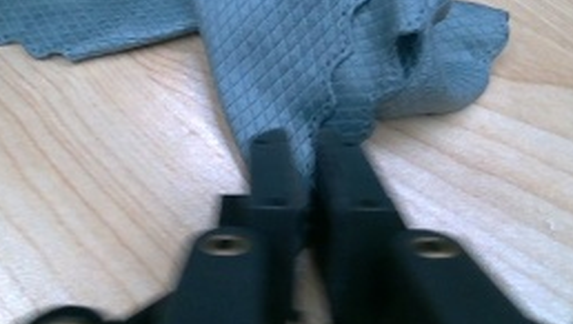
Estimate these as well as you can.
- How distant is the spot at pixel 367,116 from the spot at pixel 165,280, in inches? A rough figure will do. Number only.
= 2
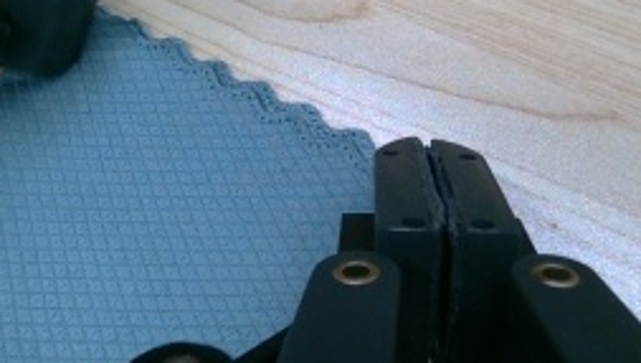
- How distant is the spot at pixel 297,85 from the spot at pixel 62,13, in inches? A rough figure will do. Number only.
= 2
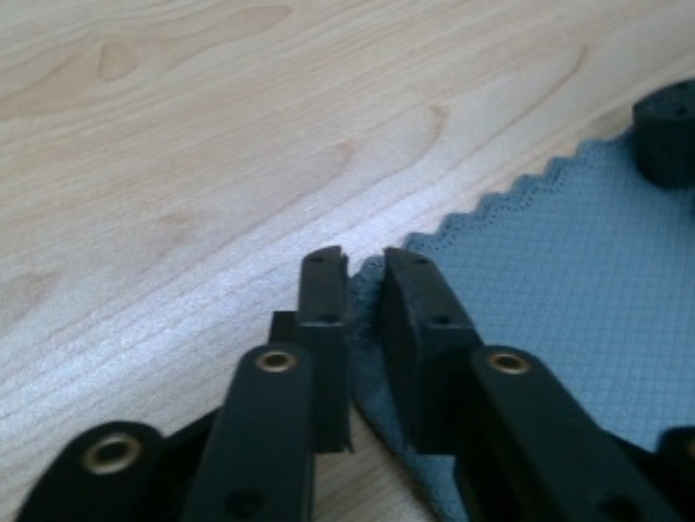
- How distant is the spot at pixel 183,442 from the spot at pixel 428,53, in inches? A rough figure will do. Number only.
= 6
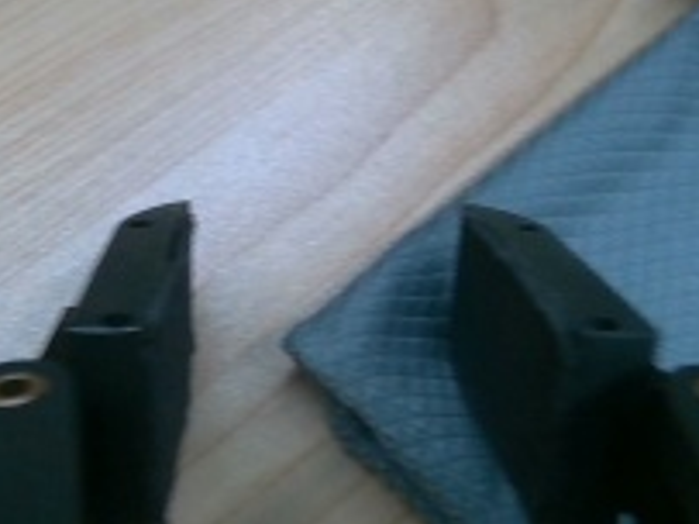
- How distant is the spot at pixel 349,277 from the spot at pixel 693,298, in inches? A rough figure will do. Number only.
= 2
